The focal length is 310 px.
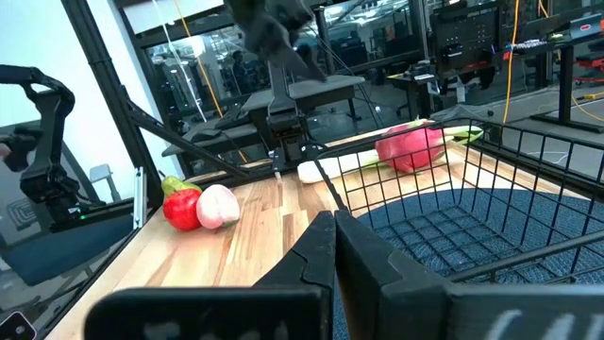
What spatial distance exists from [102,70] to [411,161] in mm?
678

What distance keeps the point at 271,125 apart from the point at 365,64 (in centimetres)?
329.1

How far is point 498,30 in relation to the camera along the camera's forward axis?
2.26m

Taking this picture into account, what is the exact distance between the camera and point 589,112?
2.97 m

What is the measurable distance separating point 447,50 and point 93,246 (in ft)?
8.30

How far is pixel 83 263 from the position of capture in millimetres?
1432

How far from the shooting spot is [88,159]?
193.9 centimetres

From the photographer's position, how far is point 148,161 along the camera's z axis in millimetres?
730

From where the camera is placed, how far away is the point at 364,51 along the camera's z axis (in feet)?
11.99

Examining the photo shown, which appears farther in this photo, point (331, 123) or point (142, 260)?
point (331, 123)

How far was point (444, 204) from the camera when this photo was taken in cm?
45.4

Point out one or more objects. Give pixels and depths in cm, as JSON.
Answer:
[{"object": "dragon fruit", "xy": [411, 145], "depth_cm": 58.0}]

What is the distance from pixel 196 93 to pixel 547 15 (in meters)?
3.52

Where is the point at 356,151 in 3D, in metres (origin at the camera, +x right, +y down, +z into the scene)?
(0.121, -0.046, 0.766)

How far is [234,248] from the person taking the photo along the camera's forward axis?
48.7 centimetres

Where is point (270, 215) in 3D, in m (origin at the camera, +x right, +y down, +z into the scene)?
(-0.069, 0.085, 0.564)

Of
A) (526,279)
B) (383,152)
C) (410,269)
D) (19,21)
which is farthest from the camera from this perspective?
(19,21)

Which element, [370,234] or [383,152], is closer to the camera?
[370,234]
